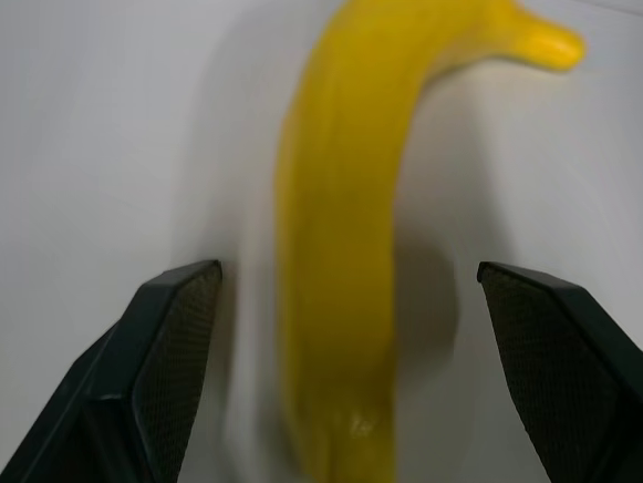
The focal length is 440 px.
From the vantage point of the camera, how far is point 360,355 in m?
0.080

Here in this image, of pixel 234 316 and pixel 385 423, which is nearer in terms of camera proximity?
pixel 385 423

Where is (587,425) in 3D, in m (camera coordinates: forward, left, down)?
(0.065, -0.040, 0.028)

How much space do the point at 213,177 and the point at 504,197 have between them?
0.272 ft

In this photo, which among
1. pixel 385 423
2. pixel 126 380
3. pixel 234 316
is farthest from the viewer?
pixel 234 316

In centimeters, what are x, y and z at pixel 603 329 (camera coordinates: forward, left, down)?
(6.8, -4.4, 1.4)

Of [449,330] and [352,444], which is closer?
[352,444]

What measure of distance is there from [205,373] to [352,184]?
0.054 m

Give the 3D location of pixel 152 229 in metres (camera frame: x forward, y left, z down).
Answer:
(0.109, 0.043, -0.003)

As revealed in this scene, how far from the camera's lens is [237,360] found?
0.327ft

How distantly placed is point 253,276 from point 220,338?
0.66 inches

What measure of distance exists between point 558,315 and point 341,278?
0.123 ft

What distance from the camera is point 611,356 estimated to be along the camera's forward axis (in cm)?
6.3

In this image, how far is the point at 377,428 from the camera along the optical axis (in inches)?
3.12

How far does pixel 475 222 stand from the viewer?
0.122 meters

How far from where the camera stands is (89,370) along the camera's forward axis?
0.061 metres

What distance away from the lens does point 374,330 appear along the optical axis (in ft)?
0.269

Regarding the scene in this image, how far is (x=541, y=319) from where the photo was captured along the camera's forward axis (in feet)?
0.254

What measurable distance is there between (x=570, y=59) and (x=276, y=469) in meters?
0.148

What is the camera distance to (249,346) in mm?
101

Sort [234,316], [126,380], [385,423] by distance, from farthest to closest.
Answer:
[234,316] → [385,423] → [126,380]

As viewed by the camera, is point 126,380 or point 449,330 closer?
point 126,380
